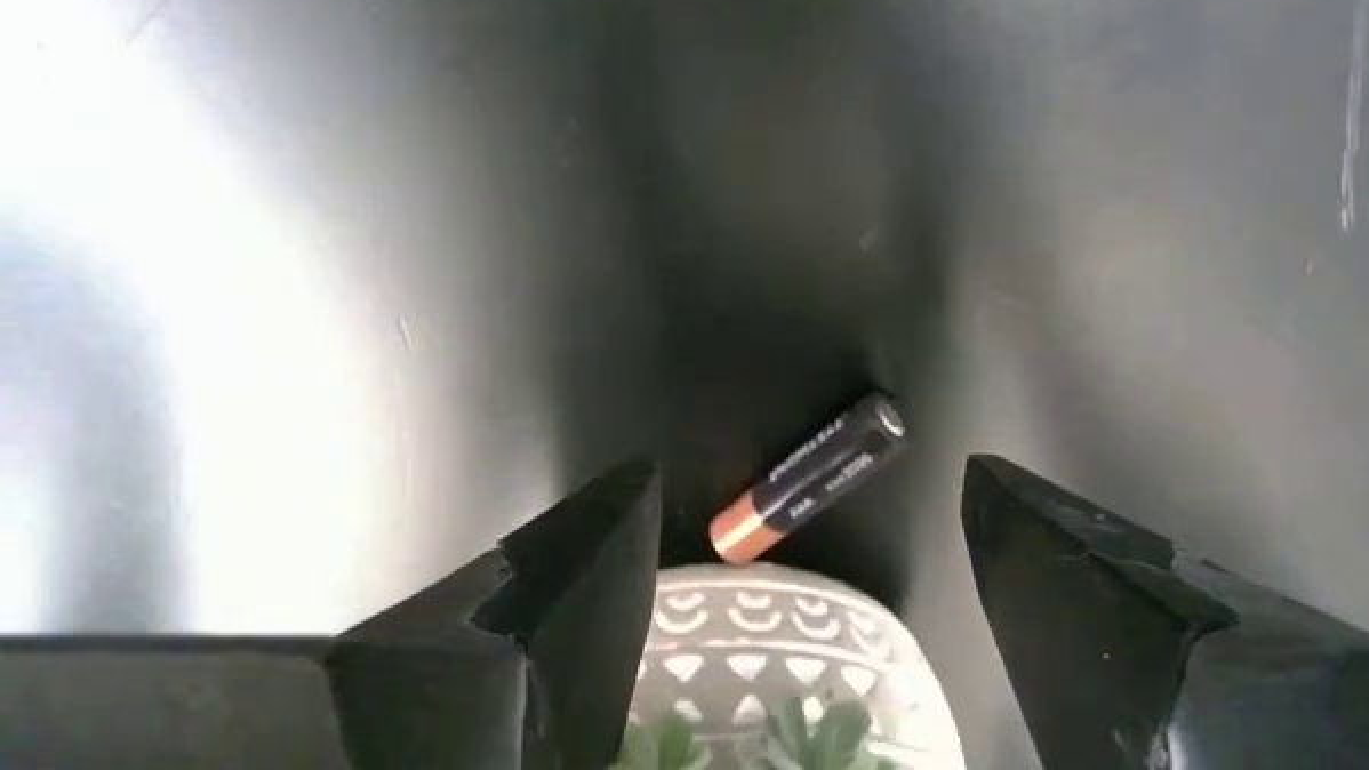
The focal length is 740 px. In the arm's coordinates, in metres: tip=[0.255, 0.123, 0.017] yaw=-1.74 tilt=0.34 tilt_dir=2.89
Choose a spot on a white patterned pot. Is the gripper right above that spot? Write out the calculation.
White patterned pot: pixel (789, 668)
Going straight down, the gripper lands at: (807, 424)
Gap right in the image ≈ -0.002 m
Gap up in the image ≈ -0.022 m
Image right, in the arm's axes = (cos(yaw), sin(yaw)) = (cos(-1.74), sin(-1.74)) = (-0.168, -0.986)
Image up, in the arm's axes = (-sin(yaw), cos(yaw)) = (0.986, -0.168)
Move = gap right * image right + gap up * image up = -0.002 * (-0.168, -0.986) + (-0.022) * (0.986, -0.168) = (-0.021, 0.006) m
Target = tip + move = (0.255, 0.123) + (-0.021, 0.006) = (0.234, 0.129) m
Distance to move = sqrt((-0.021)^2 + 0.006^2) = 0.022 m
Lined up (within 0.02 m)? 0.022 >= 0.02, so no
